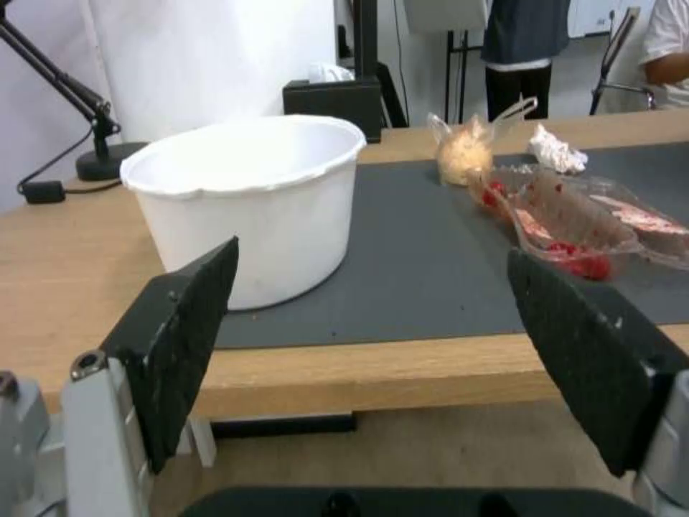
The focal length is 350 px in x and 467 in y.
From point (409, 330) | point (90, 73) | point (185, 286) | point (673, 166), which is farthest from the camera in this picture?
point (90, 73)

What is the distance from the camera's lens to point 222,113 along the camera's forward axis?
2.773 ft

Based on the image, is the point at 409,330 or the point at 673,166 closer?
the point at 409,330

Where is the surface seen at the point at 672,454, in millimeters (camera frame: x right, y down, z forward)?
(66, 30, 70)

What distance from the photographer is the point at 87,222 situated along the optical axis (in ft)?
1.666

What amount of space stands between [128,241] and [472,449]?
41.91 inches

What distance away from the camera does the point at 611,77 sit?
75.50 inches

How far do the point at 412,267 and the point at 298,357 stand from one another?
0.145 meters

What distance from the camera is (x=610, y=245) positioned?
316mm

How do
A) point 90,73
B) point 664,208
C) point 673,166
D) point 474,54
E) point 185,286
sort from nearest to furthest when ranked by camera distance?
point 185,286
point 664,208
point 673,166
point 90,73
point 474,54

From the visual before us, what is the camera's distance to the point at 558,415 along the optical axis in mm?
1187

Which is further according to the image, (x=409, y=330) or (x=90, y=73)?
(x=90, y=73)

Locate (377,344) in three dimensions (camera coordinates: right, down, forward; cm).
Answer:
(2.8, 5.1, 28.0)

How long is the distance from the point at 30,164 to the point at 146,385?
1.073m

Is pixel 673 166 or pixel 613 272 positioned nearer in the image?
pixel 613 272

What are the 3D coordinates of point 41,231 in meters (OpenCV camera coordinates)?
(-0.428, -0.029, 0.491)

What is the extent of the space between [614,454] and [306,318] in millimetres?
246

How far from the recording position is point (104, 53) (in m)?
0.803

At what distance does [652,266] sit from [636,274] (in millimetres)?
24

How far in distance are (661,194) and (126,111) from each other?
104.3 cm

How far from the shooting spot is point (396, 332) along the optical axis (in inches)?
11.29

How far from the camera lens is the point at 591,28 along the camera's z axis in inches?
103.18

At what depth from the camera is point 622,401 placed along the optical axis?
78 mm
